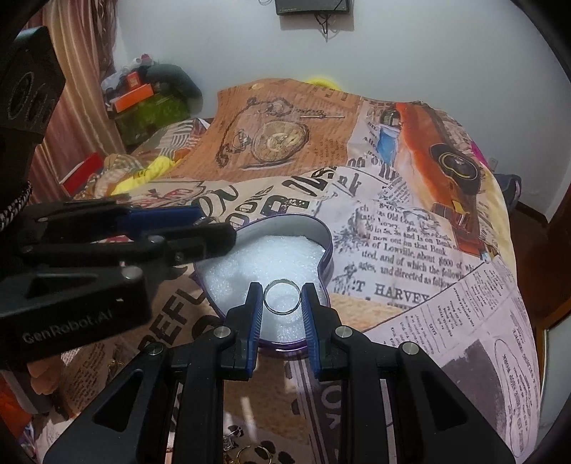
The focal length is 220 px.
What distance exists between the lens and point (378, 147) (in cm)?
38.7

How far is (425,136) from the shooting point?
0.42m

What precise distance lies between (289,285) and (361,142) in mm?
345

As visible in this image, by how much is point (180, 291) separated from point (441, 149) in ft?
1.90

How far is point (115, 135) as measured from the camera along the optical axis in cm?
123.4

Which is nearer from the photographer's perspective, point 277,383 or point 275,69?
point 277,383

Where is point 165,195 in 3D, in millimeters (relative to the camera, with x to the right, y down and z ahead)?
(-195, -70, 343)

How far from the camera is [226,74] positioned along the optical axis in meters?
1.15

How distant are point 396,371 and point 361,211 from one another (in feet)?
0.53

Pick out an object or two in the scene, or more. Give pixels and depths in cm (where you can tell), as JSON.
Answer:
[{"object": "plain silver band", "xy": [282, 296]}, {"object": "heart-shaped purple tin", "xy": [327, 256], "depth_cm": 14.6}, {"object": "bedspread", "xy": [410, 250], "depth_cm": 16.6}]

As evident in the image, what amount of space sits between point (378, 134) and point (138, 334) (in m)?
0.53

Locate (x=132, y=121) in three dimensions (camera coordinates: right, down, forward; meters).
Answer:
(-0.997, -0.790, 1.124)

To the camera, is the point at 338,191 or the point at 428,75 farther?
the point at 428,75

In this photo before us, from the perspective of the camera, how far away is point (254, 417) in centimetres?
9.9

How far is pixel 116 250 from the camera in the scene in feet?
0.22

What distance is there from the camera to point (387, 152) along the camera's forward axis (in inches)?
15.29

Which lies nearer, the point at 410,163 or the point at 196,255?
the point at 196,255

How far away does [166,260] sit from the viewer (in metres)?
0.08
